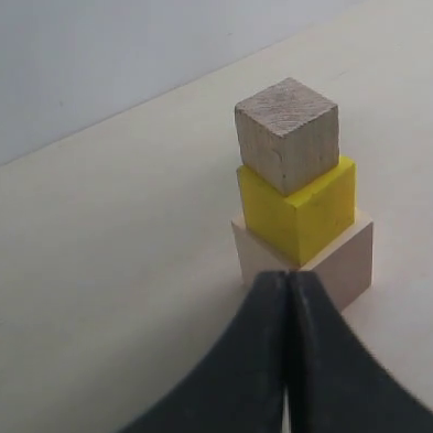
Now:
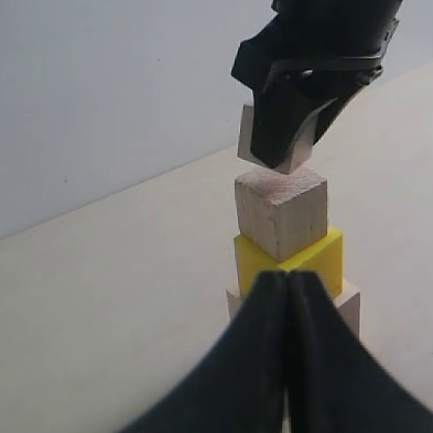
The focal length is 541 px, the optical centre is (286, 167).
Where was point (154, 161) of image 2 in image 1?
[153, 80]
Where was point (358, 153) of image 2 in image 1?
[371, 66]
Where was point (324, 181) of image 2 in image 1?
[334, 106]
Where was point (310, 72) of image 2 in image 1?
moved
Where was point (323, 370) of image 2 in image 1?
on the gripper
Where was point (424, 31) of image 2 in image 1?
out of view
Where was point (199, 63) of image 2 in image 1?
out of view
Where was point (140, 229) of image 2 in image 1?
[142, 154]
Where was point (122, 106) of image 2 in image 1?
[114, 20]
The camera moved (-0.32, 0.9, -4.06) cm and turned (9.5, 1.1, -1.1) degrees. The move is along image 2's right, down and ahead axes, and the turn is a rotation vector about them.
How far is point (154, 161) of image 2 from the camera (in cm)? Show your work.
In image 1: (153, 80)
Lens distortion: small
Corrected for the turn = (153, 80) rotated by (-9.5, -1.1, 1.1) degrees = (145, 168)
Shift in x = 145 − 154 = -9 px, too small to triangulate
Estimated depth ≈ 77.0 cm
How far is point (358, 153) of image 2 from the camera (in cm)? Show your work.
In image 1: (371, 66)
Lens distortion: small
Corrected for the turn = (371, 66) rotated by (-9.5, -1.1, 1.1) degrees = (360, 159)
Shift in y = 159 − 153 = 6 px, too small to triangulate
Estimated depth ≈ 80.5 cm
